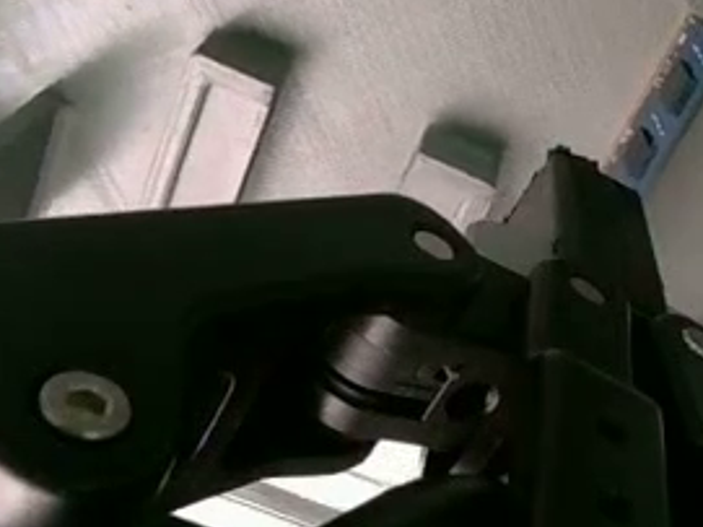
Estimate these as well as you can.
I want to know how far the spot at [245, 517] is from the camera. Give it in mm. Roughly is fine. Close to 281 millimeters.
Tell me the depth offset from the spot at [146, 356] to the spot at [346, 45]. Give it in mm. Roughly is fine. 122 millimeters behind.
Is it the case that the spot at [667, 224] is closer to the camera than the spot at [483, 315]? No.
So how far is the spot at [346, 45] from the spot at [245, 517]? Give it in mm. Roughly is fine. I'd say 136 millimeters.
depth from camera for the spot at [281, 273]
Give it in mm. Roughly is fine. The camera is 102 millimeters from the spot at [281, 273].
What is the Euclidean distance between the spot at [281, 273] and the spot at [483, 315]? Give it in mm. Roughly is fine. I get 27 millimeters.
Judging from the image, how far is the spot at [657, 297] from the spot at [667, 224]? Give it in mm. Roughly is fine. Looks like 86 millimeters.
Could you estimate how far the spot at [657, 297] is from the camera? Give it in mm. Roughly is fine. 134 millimeters.
